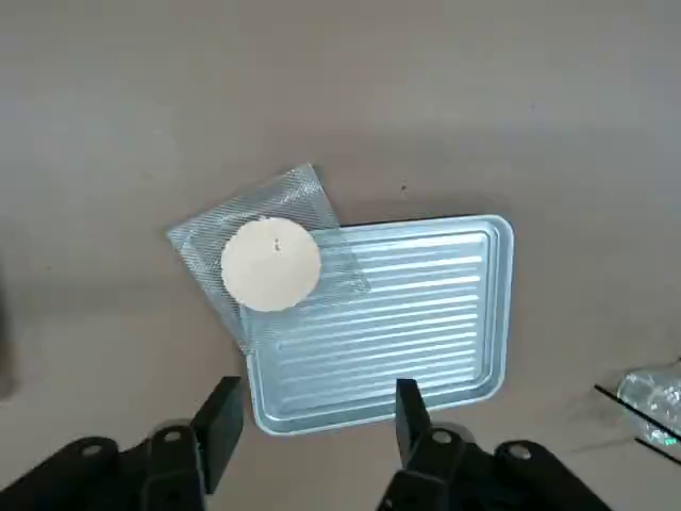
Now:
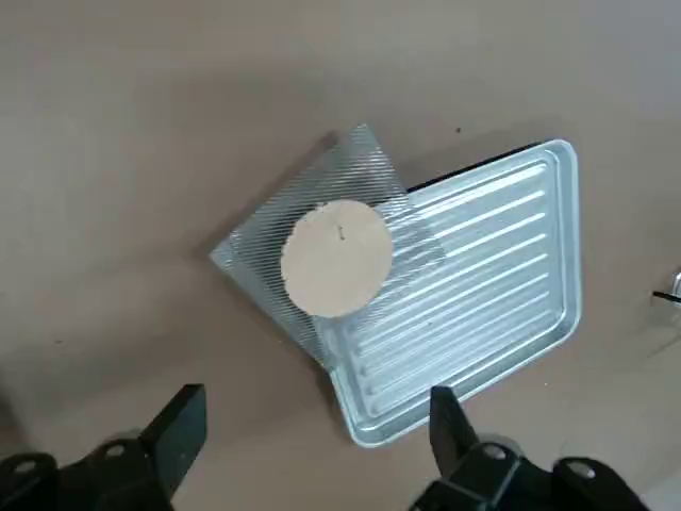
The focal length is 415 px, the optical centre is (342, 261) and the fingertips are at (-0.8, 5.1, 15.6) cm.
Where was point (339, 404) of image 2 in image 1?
[250, 386]
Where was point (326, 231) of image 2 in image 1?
[264, 240]
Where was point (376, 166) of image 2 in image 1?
[314, 199]
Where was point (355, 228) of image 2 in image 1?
[290, 244]
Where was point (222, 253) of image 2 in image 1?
[177, 234]
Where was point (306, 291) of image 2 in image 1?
[240, 284]
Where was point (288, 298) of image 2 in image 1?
[223, 284]
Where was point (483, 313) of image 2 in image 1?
[404, 350]
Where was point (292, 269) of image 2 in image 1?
[230, 262]
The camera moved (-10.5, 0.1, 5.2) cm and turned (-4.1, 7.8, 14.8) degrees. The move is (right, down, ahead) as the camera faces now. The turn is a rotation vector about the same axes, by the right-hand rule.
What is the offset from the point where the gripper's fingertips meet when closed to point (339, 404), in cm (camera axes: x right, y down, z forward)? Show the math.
Same point in image 1: (250, 386)
Lens distortion: small
Without the rotation = (250, 386) rotated by (4.1, -7.8, -14.8) degrees = (224, 385)
Disparity in x = 224 - 339 = -115 px
Pixels from centre = 224 - 342 = -118 px
Depth = (focal length * move right - pixels from centre * move ahead) / disparity = (415 * (-10.5) - (-118) * 5.2) / (-115) = (-4357.5 - (-613.6)) / (-115) = -3743.9 / (-115) = 32.6 cm
Right of the camera = (x - centre x) * depth / focal length = (339 - 342) * 32.6 / 415 = -0.2 cm
Down from the camera = (y - centre y) * depth / focal length = (404 - 261) * 32.6 / 415 = 11.2 cm
Offset = (right, down, depth) - fingertips = (-0.2, 11.2, 32.6) - (-0.8, 5.1, 15.6) = (0.6, 6.1, 17.0) cm
Between the fingers? no
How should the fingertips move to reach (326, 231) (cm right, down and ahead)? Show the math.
Same point in image 1: (264, 240)
Lens distortion: small
Without the rotation = (264, 240) rotated by (4.1, -7.8, -14.8) degrees = (197, 238)
Disparity in x = 197 - 326 = -129 px
Pixels from centre = 197 - 342 = -145 px
Depth = (focal length * move right - pixels from centre * move ahead) / disparity = (415 * (-10.5) - (-145) * 5.2) / (-129) = (-4357.5 - (-754)) / (-129) = -3603.5 / (-129) = 27.9 cm
Right of the camera = (x - centre x) * depth / focal length = (326 - 342) * 27.9 / 415 = -1.1 cm
Down from the camera = (y - centre y) * depth / focal length = (231 - 261) * 27.9 / 415 = -2.0 cm
Offset = (right, down, depth) - fingertips = (-1.1, -2.0, 27.9) - (-0.8, 5.1, 15.6) = (-0.3, -7.1, 12.3) cm
Between the fingers? no
